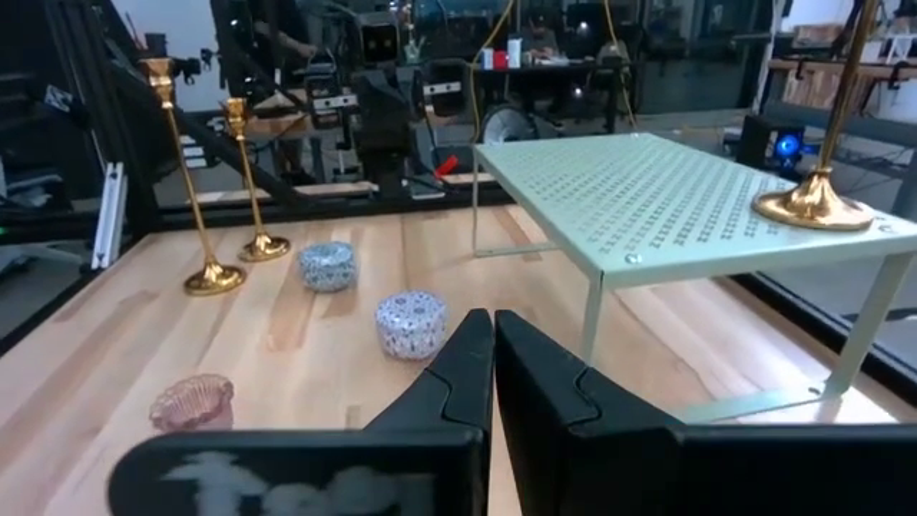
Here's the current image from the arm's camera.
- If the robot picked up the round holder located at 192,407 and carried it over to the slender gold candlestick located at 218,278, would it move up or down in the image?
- up
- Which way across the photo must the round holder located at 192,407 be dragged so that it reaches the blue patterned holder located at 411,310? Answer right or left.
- right
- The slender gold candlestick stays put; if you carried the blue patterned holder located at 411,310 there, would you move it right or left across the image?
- left
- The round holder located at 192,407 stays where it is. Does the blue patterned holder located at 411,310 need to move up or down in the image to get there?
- down
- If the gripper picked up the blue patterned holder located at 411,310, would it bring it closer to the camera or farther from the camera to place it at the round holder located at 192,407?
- closer
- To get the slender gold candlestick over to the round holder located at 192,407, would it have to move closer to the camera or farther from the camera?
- closer
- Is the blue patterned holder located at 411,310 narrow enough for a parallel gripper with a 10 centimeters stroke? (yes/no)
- yes
